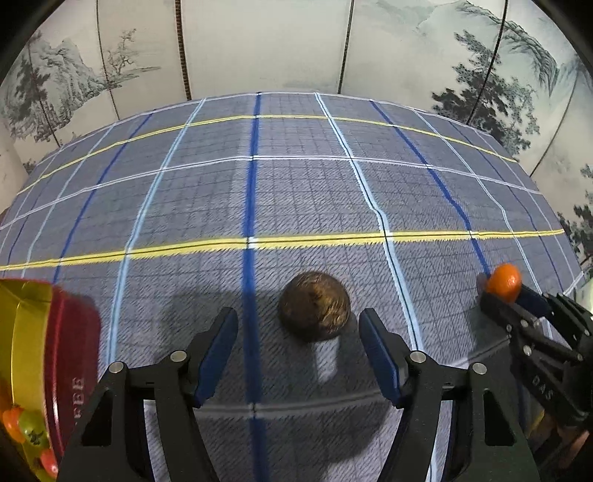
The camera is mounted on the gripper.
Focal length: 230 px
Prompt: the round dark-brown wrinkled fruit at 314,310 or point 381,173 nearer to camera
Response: Should be the round dark-brown wrinkled fruit at 314,310.

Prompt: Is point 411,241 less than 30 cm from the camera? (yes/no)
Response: yes

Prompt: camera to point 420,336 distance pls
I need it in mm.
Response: Estimated at 127 mm.

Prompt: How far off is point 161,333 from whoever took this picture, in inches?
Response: Roughly 4.6 in.

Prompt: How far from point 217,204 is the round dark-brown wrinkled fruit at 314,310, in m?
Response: Looks like 0.121 m.

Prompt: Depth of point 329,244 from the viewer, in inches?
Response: 6.4 in, roughly.

